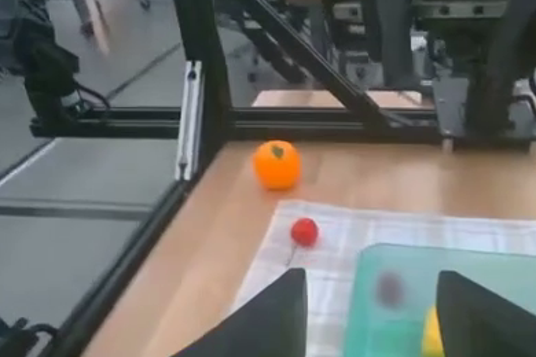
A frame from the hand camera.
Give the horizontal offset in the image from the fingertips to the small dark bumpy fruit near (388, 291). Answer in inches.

1.1 inches to the right.

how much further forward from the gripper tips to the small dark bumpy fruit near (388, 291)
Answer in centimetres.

Roughly 18.8 centimetres ahead of the tips.

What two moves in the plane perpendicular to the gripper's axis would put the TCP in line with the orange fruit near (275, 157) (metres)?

Shift 0.074 metres to the left and 0.048 metres down.

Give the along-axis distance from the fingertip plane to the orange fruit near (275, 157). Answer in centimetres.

37.5 centimetres forward.

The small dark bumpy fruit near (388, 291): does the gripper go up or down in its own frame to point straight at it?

The gripper should go down.

